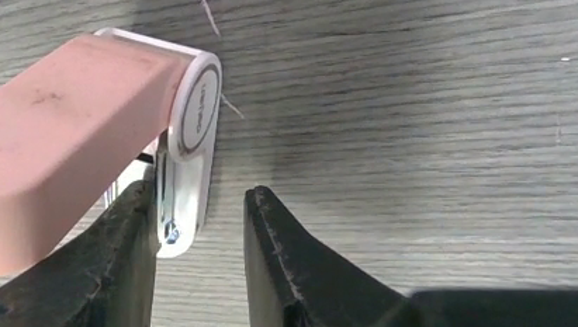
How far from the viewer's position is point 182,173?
0.145 meters

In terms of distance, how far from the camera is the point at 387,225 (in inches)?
6.00

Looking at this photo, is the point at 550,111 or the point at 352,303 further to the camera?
the point at 550,111

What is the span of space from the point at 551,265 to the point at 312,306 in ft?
0.291

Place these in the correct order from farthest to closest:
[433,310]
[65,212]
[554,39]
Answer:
[554,39] > [65,212] > [433,310]

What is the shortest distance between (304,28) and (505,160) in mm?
51

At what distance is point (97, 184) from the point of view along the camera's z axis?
10.5 centimetres

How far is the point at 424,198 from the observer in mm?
146

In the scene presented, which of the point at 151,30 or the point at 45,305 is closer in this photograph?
the point at 45,305

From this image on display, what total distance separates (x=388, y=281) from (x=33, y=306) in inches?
4.14

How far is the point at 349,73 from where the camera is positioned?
13.6 centimetres

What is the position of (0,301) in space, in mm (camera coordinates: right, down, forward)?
(-37, 18, 74)

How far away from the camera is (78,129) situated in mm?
98

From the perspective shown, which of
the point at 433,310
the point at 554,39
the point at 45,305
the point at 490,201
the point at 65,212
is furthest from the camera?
the point at 490,201

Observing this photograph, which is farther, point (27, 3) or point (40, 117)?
point (27, 3)

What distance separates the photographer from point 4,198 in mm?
85

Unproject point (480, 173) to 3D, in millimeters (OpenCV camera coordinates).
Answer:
(41, 2, 139)

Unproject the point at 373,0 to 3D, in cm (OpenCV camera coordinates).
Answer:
(1.7, -3.4, 12.7)

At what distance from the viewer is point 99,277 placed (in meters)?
0.085

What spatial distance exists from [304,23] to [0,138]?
0.226ft

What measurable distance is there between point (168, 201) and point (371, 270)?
0.180 ft

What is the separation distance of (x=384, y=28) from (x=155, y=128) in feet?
0.171

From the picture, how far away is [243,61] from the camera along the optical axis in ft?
0.464
